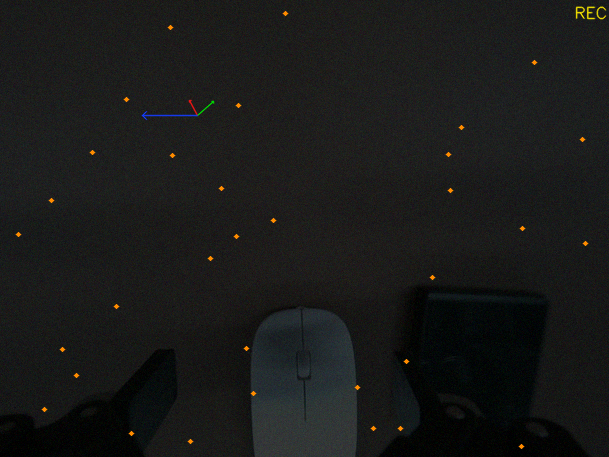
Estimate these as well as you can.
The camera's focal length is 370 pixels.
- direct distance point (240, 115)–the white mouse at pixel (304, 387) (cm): 14.6
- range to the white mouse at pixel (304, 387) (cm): 19.3
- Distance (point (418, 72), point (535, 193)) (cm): 9.6
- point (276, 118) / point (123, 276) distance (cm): 11.9
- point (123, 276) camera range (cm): 20.0
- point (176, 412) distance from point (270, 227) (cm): 12.3
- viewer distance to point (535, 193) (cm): 20.8
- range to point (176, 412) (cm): 21.4
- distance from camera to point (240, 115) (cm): 19.2
